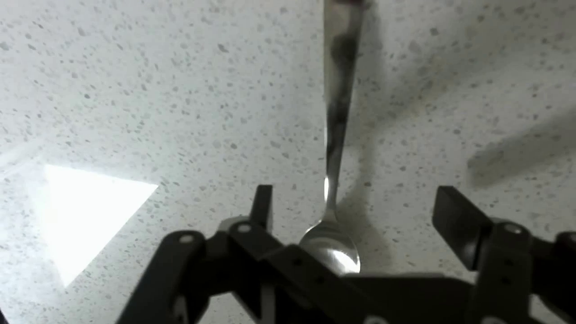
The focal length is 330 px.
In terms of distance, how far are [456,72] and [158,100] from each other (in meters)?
0.143

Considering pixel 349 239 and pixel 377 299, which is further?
pixel 349 239

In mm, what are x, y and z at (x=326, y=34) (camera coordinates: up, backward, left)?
(55, -141, -15)

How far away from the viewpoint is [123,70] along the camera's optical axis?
0.547 ft

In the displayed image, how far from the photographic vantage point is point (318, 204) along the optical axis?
189 mm

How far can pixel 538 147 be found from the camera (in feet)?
0.496

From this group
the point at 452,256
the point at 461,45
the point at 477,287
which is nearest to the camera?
the point at 477,287

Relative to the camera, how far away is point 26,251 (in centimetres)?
26.2

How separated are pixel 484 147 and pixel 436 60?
0.163 ft

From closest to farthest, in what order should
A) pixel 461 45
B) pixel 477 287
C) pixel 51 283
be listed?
pixel 477 287 < pixel 461 45 < pixel 51 283

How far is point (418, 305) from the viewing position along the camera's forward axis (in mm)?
85

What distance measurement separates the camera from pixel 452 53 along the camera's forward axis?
0.450 feet

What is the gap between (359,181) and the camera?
17.7cm

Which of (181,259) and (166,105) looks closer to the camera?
(181,259)

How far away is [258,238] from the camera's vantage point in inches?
4.35

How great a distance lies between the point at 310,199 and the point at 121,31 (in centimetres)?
12.8

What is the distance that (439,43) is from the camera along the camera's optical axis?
0.136 m

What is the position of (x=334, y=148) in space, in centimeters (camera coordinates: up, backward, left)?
(0.8, -16.8, -2.2)

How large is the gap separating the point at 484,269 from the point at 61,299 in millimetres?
339

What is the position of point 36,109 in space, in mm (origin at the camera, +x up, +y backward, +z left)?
(31, -189, 145)

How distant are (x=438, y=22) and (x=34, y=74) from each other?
0.202 m

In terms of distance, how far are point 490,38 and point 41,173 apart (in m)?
0.261

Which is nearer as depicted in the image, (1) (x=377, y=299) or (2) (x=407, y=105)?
(1) (x=377, y=299)
